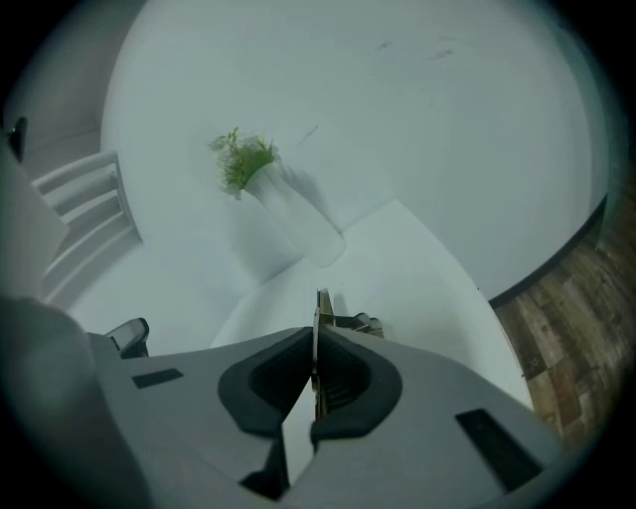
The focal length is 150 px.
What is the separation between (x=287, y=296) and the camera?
0.381m

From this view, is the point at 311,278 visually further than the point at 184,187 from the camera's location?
No

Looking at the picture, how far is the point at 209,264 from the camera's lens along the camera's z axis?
635mm

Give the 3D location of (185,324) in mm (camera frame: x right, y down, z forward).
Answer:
(-941, 515, 795)

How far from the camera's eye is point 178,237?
58.5cm

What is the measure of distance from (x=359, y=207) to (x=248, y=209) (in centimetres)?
32.3

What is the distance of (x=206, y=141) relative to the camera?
1.068 feet

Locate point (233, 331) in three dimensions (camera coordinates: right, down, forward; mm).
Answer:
(-324, 304, 489)

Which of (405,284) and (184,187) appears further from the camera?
(184,187)

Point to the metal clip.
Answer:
(321, 306)

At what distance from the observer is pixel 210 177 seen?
39.0 centimetres

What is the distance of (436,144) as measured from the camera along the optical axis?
9.18 inches

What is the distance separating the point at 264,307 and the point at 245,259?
0.722ft

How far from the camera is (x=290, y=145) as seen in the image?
1.010 ft

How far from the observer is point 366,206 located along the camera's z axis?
34.9cm

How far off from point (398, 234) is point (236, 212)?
0.465m

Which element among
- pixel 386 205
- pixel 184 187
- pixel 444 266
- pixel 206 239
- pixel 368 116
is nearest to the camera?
pixel 444 266

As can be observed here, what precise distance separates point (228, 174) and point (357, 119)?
0.916 feet
